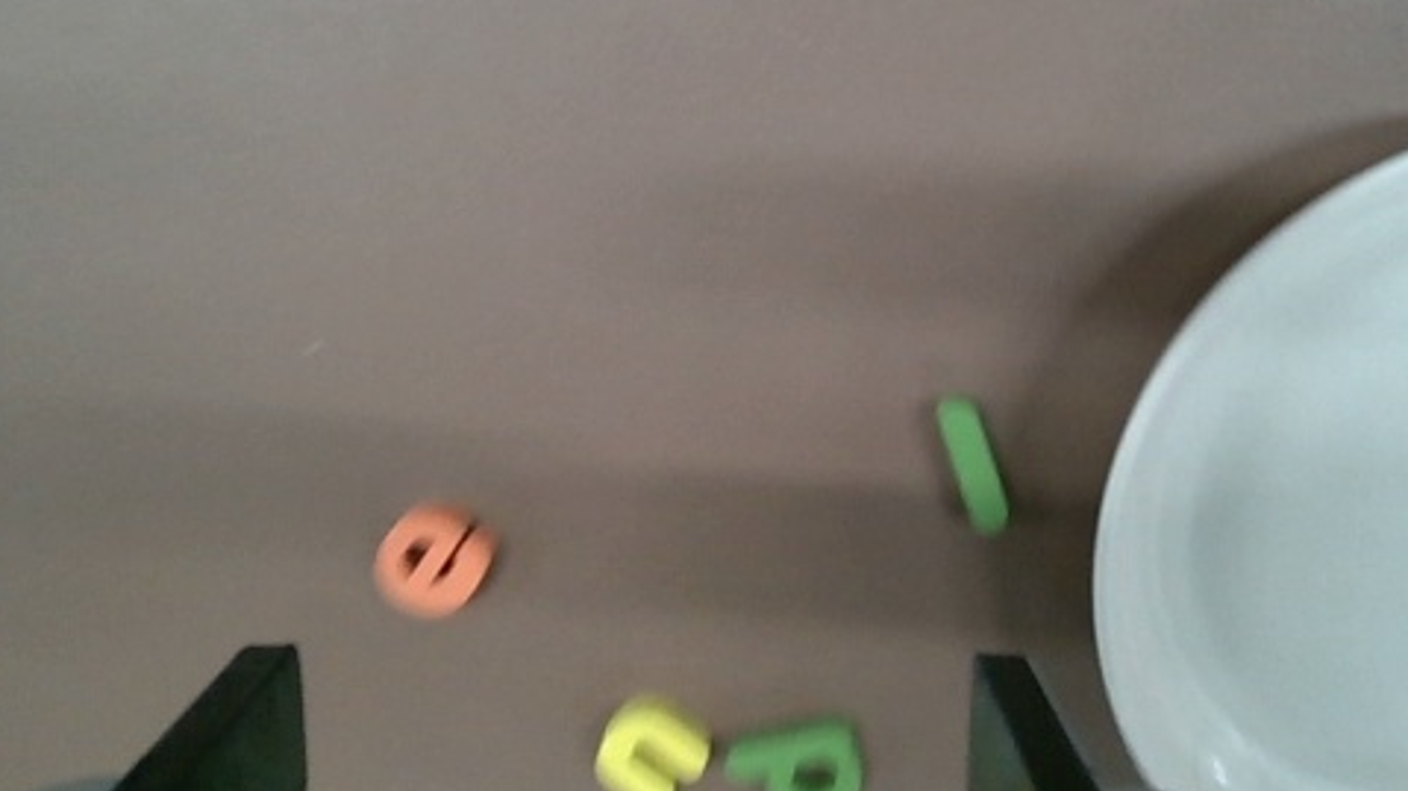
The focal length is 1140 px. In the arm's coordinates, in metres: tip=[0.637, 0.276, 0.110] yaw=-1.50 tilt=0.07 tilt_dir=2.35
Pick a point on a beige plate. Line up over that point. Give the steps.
Beige plate: pixel (1377, 527)
Spot straight below the gripper: (698, 437)
Gap right in the picture ≈ 0.161 m
Gap up in the picture ≈ -0.020 m
Picture right, in the arm's axes = (cos(yaw), sin(yaw)) = (cos(-1.50), sin(-1.50)) = (0.071, -0.997)
Picture up, in the arm's axes = (-sin(yaw), cos(yaw)) = (0.997, 0.071)
Move = gap right * picture right + gap up * picture up = 0.161 * (0.071, -0.997) + (-0.020) * (0.997, 0.071) = (-0.009, -0.162) m
Goal = tip + move = (0.637, 0.276) + (-0.009, -0.162) = (0.628, 0.114) m
Distance to move = sqrt((-0.009)^2 + (-0.162)^2) = 0.162 m
Already lined up (within 0.02 m)? 0.162 >= 0.02, so no
